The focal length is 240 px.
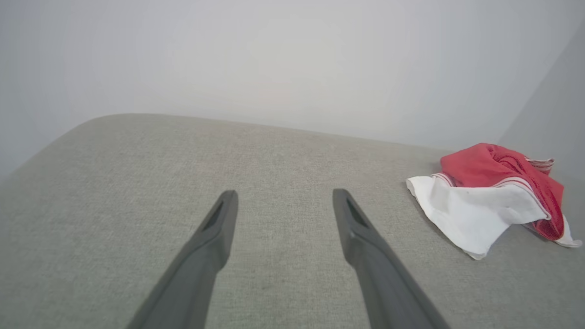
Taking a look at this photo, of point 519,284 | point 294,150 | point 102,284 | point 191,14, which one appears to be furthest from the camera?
point 191,14

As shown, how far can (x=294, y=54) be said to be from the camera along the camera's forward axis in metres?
0.52

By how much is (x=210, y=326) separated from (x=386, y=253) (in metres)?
0.16

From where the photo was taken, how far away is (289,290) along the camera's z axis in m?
0.20

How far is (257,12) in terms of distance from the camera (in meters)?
0.46

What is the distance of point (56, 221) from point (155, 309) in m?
0.26

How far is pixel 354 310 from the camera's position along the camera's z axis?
0.635 feet

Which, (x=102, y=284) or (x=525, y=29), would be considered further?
(x=525, y=29)

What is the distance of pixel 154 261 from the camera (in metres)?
0.20

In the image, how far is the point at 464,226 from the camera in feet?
0.84

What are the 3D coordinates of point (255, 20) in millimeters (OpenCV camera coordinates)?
(-75, -292, 472)

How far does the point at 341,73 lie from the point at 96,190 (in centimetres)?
50.3

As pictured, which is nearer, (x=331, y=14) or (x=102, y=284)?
(x=102, y=284)

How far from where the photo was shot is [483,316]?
8.04 inches

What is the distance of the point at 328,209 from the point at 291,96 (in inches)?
14.82

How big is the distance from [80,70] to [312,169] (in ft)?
1.88

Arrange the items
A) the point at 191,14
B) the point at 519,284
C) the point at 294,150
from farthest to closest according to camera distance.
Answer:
the point at 191,14
the point at 294,150
the point at 519,284

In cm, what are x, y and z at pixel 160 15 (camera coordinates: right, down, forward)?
(-26.3, -29.7, 45.3)

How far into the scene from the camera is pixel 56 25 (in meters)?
0.45

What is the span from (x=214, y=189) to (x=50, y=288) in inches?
6.10

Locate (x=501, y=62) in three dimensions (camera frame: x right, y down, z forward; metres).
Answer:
(0.511, -0.250, 0.564)

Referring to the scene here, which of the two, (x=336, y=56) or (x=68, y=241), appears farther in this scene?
(x=336, y=56)

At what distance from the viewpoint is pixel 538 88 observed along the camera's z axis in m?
0.61
